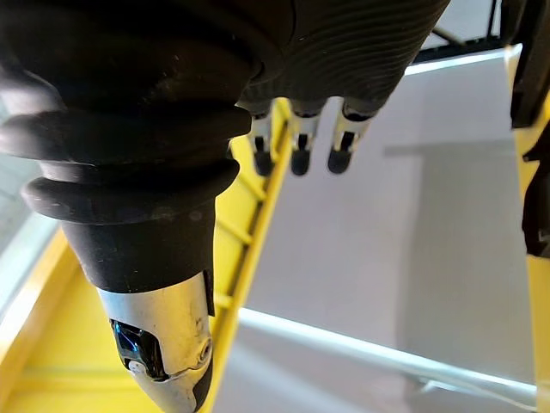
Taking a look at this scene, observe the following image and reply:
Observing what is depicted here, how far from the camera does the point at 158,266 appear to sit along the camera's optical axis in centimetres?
7.0

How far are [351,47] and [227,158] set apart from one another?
5.0 cm

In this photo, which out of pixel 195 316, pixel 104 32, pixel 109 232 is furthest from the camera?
pixel 195 316

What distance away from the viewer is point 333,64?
0.08m

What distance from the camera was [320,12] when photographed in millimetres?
67

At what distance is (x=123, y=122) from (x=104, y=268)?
42mm

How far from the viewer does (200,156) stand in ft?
0.20

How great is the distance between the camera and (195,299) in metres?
0.08

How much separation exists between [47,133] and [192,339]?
7.4cm

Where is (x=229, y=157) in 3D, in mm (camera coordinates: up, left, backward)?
(17, 11, -74)

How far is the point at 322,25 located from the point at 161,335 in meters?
0.10

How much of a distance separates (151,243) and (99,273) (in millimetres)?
19

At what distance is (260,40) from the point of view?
2.43 inches

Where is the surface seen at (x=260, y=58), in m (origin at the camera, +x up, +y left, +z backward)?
(0.040, 0.002, -0.066)

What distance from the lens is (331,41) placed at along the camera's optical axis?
0.245ft

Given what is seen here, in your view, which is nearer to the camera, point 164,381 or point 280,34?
point 280,34

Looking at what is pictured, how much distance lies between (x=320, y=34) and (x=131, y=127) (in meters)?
0.06

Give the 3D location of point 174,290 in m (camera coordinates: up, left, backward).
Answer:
(-0.022, 0.027, -0.076)

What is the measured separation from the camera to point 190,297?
81mm

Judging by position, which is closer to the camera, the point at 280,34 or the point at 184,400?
the point at 280,34

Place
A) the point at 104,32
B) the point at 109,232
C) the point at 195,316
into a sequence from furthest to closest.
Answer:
the point at 195,316 → the point at 109,232 → the point at 104,32

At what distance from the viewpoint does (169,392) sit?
9.5 centimetres

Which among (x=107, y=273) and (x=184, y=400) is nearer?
(x=107, y=273)
